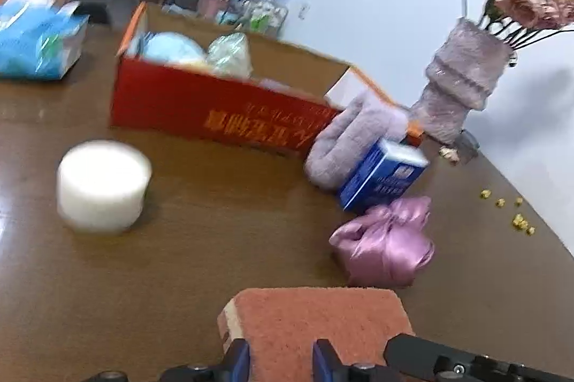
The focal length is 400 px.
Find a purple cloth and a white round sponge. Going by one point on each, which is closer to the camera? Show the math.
Purple cloth: pixel (381, 248), depth ≈ 27.5 cm
White round sponge: pixel (102, 178), depth ≈ 22.7 cm
Compare the depths: 22.7 < 27.5
Closer: white round sponge
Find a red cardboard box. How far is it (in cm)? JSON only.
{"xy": [152, 95], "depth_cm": 31.1}
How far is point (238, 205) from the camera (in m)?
0.314
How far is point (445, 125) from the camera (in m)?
0.693
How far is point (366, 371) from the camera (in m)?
0.104
